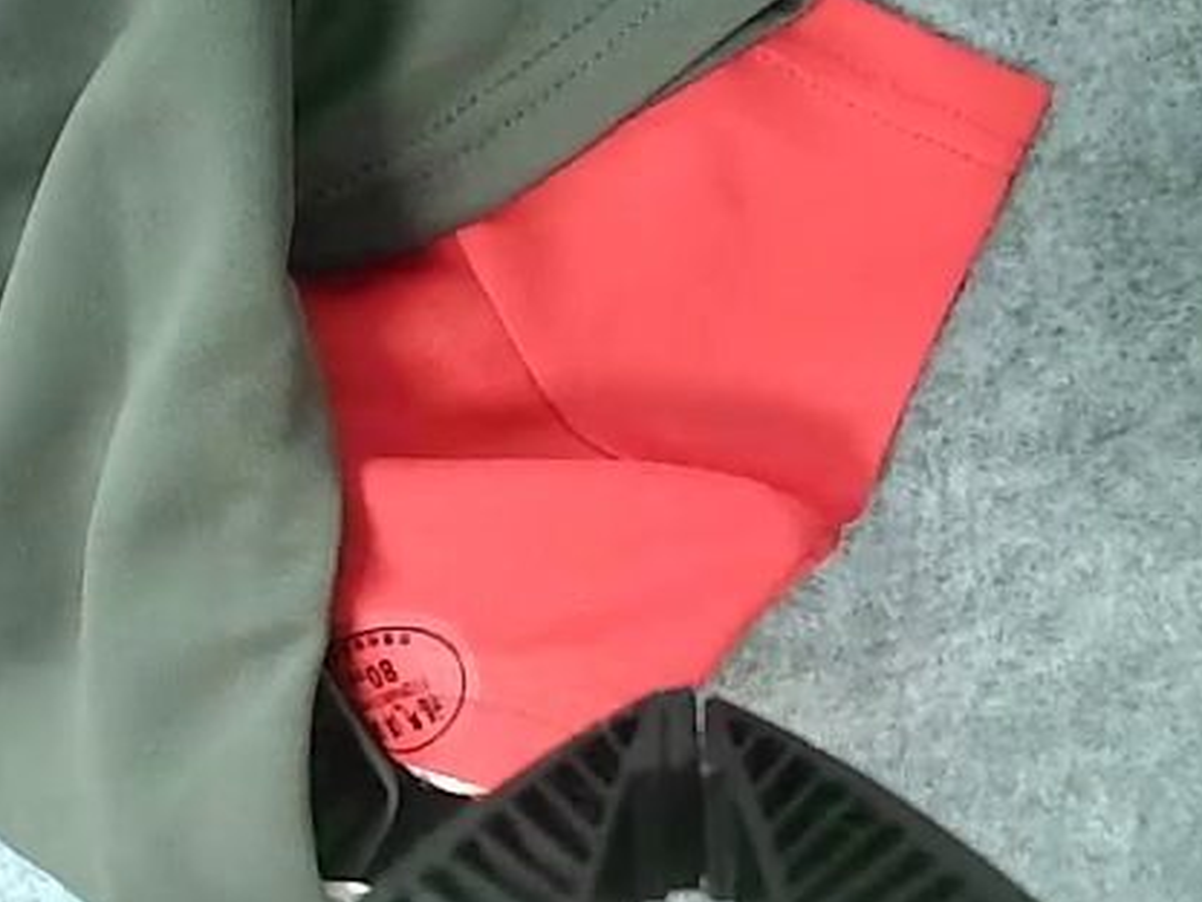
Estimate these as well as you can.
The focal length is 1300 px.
(1) How far into the scene is the red shirt near (697, 359), counting from the camera, in cm? A rough figure will do.
Solution: That's 24 cm.
(2) The red shirt near (697, 359): how wide, in cm? A rough figure will do.
Solution: About 8 cm across.
(3) How long is the red shirt near (697, 359), in cm? A rough figure will do.
Solution: Around 13 cm long.
(4) What's the distance to the olive shirt near (119, 241) from the camera position, in cm? A rough figure will do.
Solution: Looks like 20 cm.
